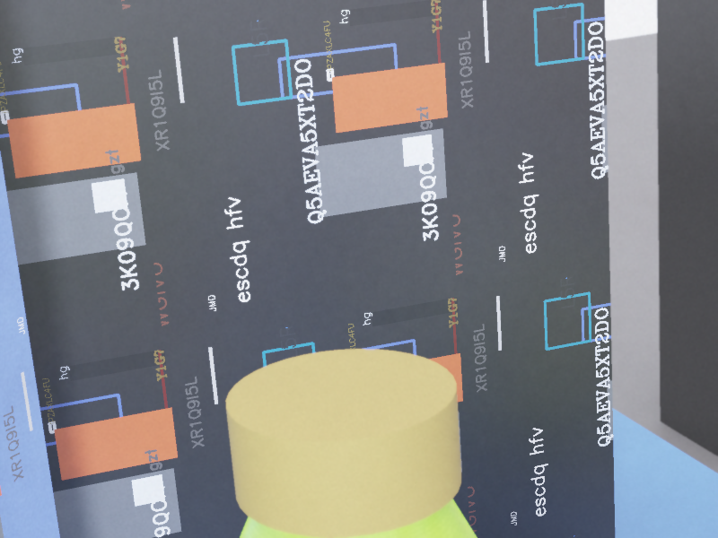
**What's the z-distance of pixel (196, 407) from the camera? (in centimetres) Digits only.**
37.4

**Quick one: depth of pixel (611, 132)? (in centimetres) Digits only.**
398.6

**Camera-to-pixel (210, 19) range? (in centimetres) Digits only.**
34.7

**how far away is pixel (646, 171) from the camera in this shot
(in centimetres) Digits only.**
356.6

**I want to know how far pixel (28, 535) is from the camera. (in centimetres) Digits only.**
33.7

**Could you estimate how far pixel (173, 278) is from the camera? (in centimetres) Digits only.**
36.3

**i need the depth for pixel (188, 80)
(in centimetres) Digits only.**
35.0

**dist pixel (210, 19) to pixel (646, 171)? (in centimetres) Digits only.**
330.9

